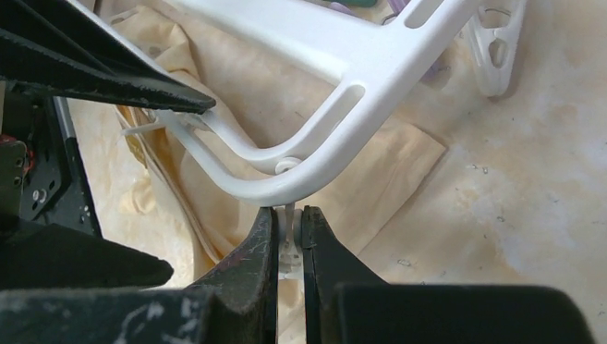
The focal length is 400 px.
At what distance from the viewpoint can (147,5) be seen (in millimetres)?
340

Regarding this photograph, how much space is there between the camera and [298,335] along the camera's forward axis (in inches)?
8.82

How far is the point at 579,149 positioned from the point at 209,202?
18.2cm

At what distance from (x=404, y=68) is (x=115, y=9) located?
0.339 m

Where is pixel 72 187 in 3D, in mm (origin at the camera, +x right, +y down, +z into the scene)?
(-216, 14, 375)

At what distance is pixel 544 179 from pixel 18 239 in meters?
0.226

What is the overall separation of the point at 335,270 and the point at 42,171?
401 mm

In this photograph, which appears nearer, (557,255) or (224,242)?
(557,255)

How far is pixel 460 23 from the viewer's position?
129mm

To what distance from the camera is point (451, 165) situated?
18.7cm

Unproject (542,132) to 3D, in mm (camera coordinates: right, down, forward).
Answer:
(102, -17, 167)

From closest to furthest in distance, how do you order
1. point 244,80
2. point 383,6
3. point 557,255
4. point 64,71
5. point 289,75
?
point 64,71 < point 557,255 < point 383,6 < point 289,75 < point 244,80

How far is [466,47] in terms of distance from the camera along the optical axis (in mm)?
188

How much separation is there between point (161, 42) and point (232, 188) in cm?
22.1

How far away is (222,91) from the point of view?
0.911 ft

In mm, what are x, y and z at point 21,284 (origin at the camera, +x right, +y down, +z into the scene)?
(-105, 42, 150)

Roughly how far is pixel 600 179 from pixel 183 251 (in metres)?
0.245

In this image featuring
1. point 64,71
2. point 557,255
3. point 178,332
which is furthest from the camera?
point 557,255

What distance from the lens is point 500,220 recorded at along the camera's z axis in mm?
173

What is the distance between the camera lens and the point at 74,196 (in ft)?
1.214

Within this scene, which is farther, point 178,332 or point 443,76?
point 443,76

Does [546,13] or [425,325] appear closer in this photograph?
[425,325]

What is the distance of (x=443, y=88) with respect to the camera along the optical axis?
192 millimetres
